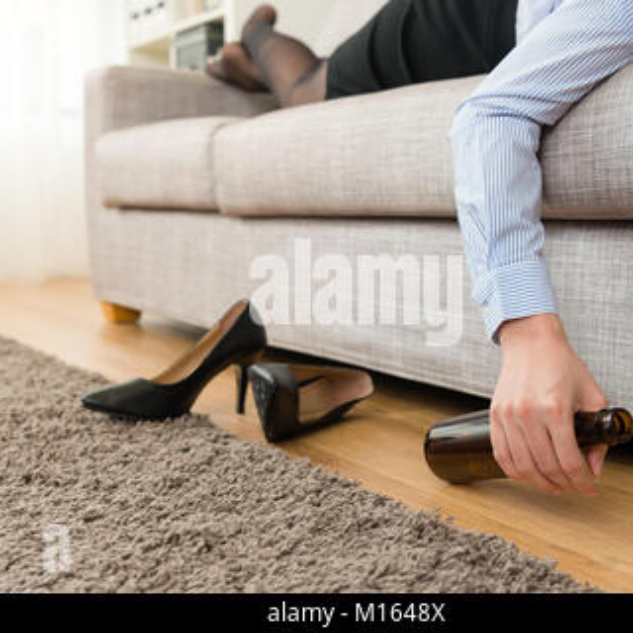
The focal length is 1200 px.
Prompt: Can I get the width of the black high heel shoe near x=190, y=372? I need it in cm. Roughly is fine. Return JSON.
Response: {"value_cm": 9}

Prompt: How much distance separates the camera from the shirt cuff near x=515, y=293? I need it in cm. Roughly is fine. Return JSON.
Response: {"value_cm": 110}

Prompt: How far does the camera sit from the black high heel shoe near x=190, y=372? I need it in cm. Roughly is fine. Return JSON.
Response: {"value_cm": 142}

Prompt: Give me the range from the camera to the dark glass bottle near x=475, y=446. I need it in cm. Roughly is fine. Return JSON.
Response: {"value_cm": 114}

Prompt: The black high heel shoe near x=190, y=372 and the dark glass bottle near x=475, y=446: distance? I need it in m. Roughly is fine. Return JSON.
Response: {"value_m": 0.42}

